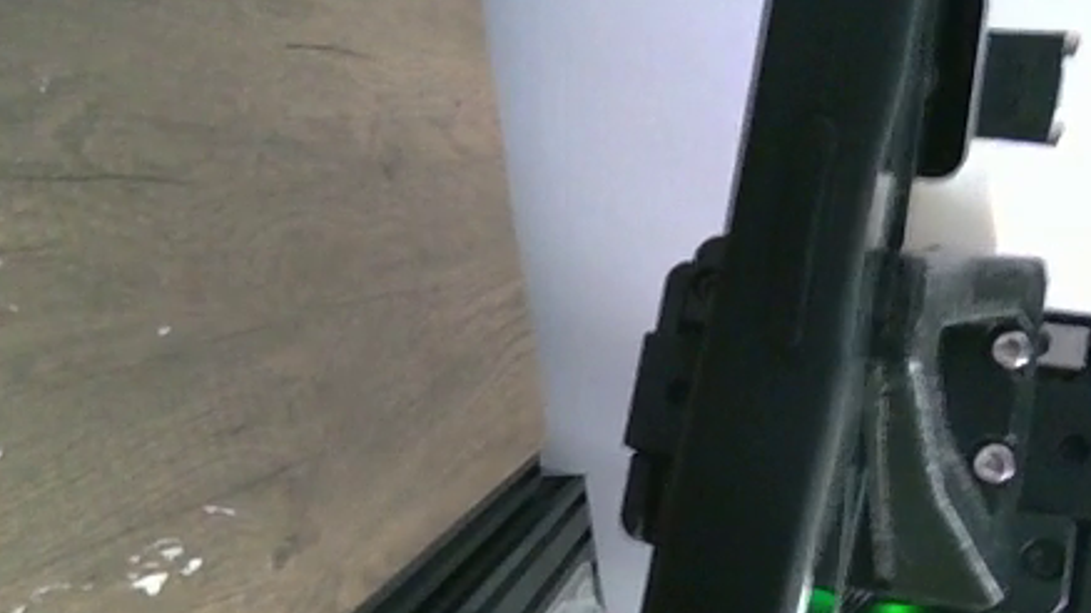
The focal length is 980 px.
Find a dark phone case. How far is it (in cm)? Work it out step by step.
Location: (848, 33)
Edges: (708, 334), (866, 366)
Apparent size = √((866 − 708)² + (366 − 334)²) = 161 px
Real size ≈ 1.5 cm
Depth = focal length × real size / apparent size = 980 × 1.5 / 161 = 9.1 cm
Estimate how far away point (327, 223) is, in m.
0.444
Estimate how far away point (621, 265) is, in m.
0.717
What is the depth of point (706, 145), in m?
0.687
